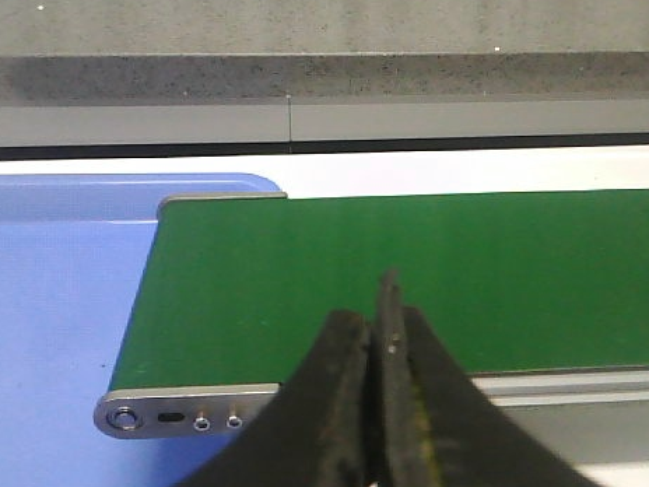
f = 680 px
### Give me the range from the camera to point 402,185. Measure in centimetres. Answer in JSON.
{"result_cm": 57.3}

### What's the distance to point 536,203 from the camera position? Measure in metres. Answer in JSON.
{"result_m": 0.429}

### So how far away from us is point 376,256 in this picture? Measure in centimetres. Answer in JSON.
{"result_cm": 39.2}

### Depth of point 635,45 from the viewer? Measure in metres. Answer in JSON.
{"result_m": 0.584}

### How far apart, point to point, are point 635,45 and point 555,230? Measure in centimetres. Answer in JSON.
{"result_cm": 27.9}

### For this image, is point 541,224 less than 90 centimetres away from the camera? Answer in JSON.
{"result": true}

